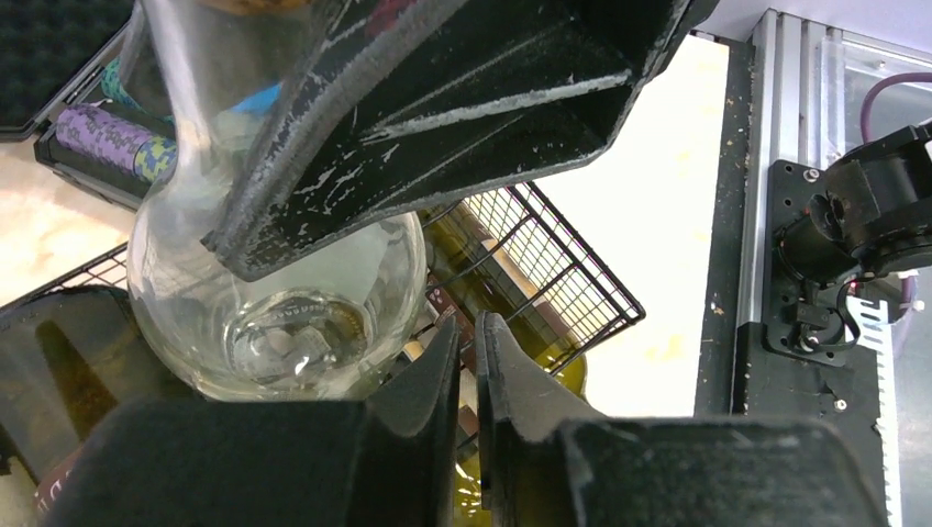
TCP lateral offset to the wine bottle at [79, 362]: 16 cm left
